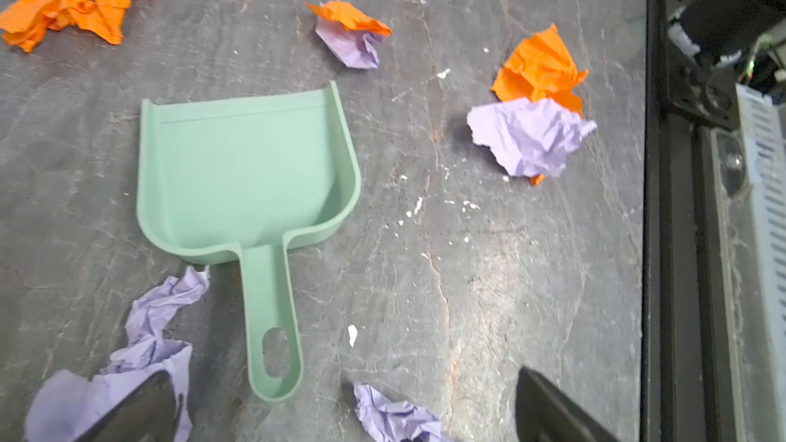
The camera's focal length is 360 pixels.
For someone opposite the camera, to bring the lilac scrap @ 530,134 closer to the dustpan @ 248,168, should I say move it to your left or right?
Right.
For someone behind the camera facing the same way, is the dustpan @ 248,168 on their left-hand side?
Yes.
